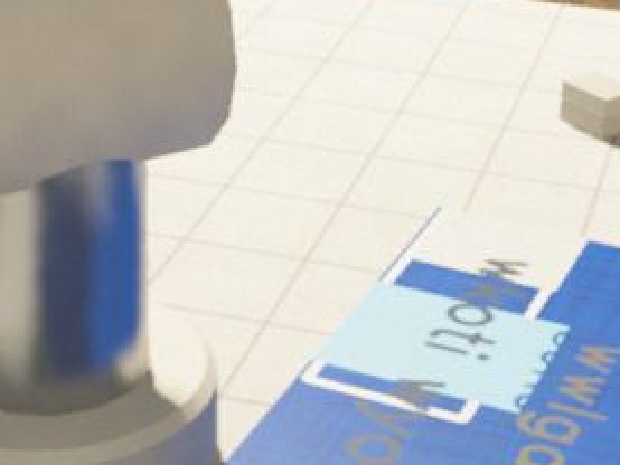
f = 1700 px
How far off is the block at pixel (598, 103) from whoever took this picture?
=> The depth of the block at pixel (598, 103) is 81.1 centimeters.
How far off is the point at (191, 164) from whoever took this picture?
=> The depth of the point at (191, 164) is 77.9 centimeters.
How far off is the point at (589, 363) from whoever took this picture?
=> The depth of the point at (589, 363) is 63.7 centimeters.
How far off is the point at (607, 128) from whoever took this picture?
=> The depth of the point at (607, 128) is 81.6 centimeters.
How far off is the point at (139, 439) from whoever took this picture?
=> The depth of the point at (139, 439) is 53.0 centimeters.
How far off is the point at (92, 439) from whoever took this picture?
=> The depth of the point at (92, 439) is 52.6 centimeters.
which is deeper the point at (233, 323) or the point at (126, 137)
=> Between the point at (233, 323) and the point at (126, 137), the greater distance from the camera belongs to the point at (233, 323).
